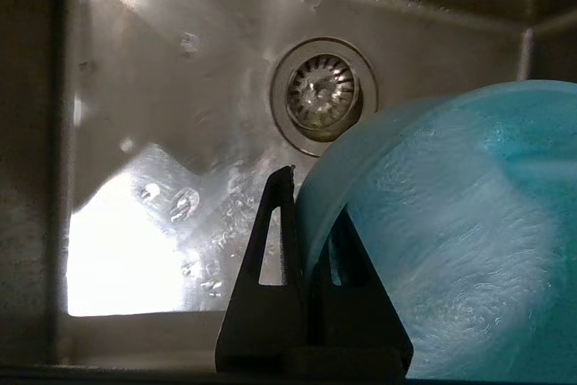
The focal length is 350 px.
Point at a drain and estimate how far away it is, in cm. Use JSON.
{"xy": [322, 84], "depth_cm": 33.9}
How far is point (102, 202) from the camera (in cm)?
30.4
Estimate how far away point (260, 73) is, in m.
0.322
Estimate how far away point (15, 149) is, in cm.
22.0
